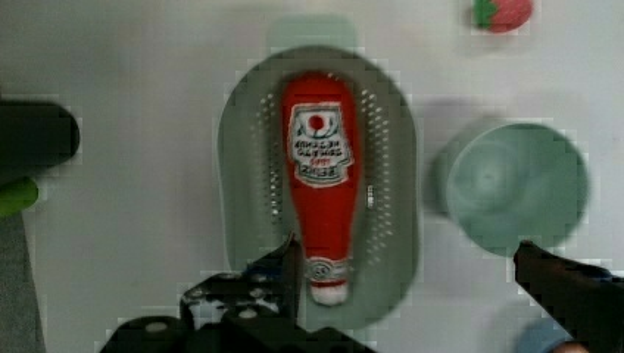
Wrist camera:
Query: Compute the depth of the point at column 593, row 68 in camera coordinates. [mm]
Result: Approximately 428 mm.
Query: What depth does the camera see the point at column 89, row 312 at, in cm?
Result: Roughly 42.2 cm from the viewpoint.
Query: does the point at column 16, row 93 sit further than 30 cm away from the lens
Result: yes
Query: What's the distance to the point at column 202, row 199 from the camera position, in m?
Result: That's 0.434 m.
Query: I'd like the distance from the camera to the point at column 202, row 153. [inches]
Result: 17.3 in, roughly.
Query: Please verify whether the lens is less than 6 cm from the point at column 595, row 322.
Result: no
